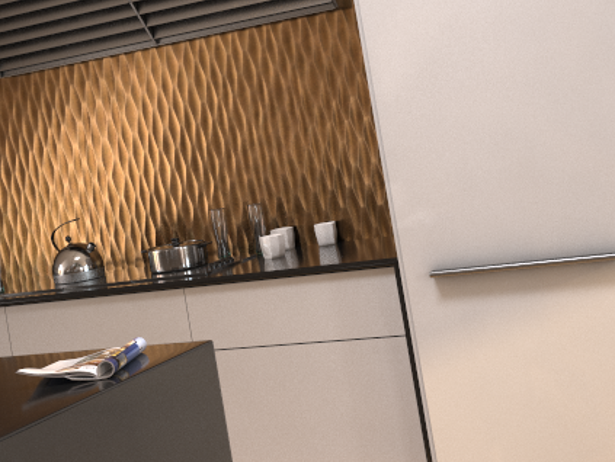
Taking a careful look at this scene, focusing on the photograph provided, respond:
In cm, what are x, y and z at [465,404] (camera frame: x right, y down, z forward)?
(45, 49, 380)

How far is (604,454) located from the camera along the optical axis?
3656mm

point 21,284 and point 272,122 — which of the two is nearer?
point 272,122

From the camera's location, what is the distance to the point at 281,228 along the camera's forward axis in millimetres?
4819

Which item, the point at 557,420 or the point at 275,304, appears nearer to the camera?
the point at 557,420

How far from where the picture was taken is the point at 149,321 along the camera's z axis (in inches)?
174

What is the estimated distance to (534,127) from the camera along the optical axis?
3593mm

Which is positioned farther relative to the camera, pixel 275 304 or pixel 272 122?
pixel 272 122

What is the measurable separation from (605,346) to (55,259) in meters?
2.11

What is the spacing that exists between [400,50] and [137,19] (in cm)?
147

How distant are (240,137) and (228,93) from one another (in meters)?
0.17

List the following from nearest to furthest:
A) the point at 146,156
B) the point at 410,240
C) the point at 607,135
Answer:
1. the point at 607,135
2. the point at 410,240
3. the point at 146,156

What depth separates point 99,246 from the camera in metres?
5.18

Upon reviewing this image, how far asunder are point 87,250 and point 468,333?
1.64m

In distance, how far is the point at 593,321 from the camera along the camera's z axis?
11.8 ft

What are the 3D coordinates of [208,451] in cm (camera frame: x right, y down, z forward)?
(-23, 50, 299)

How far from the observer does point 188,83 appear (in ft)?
16.1

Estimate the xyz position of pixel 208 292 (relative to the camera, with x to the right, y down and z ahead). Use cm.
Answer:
(-33, 20, 431)

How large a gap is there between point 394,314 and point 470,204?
1.69 feet

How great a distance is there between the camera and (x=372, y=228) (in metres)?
4.69

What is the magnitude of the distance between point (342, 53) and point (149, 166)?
0.94 meters

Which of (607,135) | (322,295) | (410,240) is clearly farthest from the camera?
(322,295)

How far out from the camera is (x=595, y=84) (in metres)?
3.51
